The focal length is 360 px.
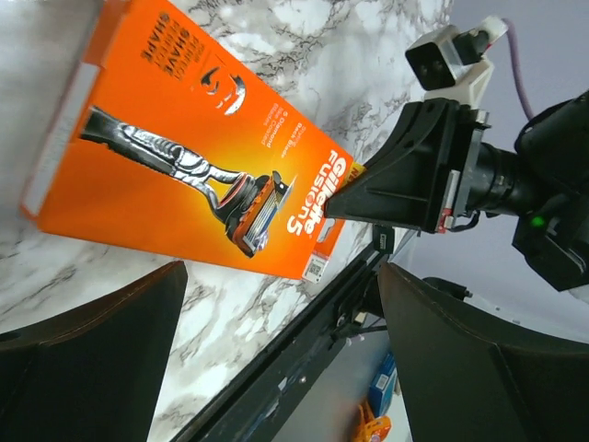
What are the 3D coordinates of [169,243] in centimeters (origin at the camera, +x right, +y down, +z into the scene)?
(-6.1, 0.9, 17.3)

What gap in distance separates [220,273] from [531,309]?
75.8 cm

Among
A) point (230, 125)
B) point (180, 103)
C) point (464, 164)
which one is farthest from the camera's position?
point (464, 164)

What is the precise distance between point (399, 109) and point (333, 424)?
569 mm

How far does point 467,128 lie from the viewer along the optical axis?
0.27 metres

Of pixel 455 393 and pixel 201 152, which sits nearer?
pixel 455 393

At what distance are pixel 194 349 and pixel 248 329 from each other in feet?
0.21

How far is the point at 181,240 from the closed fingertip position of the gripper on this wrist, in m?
0.06

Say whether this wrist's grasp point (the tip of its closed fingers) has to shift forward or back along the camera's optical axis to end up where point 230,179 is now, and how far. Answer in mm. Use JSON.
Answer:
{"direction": "forward", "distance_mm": 39}

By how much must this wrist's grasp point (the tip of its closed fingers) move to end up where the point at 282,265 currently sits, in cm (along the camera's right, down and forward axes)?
(-0.4, 0.9, 9.7)

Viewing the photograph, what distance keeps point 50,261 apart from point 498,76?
70.0cm

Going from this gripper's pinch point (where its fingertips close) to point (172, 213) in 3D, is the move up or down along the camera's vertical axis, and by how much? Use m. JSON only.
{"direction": "up", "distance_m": 0.024}

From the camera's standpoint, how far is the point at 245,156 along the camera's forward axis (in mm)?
190

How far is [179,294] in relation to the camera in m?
0.14

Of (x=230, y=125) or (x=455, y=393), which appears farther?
(x=230, y=125)

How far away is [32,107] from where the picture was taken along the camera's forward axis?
138 millimetres

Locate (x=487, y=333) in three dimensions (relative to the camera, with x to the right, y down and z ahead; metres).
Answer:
(0.041, 0.023, 0.076)

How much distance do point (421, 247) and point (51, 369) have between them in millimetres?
838

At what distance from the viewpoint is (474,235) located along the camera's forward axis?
76.0 centimetres

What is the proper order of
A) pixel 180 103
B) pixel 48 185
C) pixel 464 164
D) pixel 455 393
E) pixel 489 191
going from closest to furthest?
pixel 455 393, pixel 48 185, pixel 180 103, pixel 464 164, pixel 489 191

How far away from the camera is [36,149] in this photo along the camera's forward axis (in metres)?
0.14

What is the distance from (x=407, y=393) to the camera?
0.12 meters

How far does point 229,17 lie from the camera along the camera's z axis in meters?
0.21

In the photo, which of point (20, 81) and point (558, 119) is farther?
point (558, 119)

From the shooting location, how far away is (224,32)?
20.6 centimetres

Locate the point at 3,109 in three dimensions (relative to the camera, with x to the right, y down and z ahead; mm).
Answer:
(-108, -43, 131)

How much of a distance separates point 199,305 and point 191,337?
0.98 inches
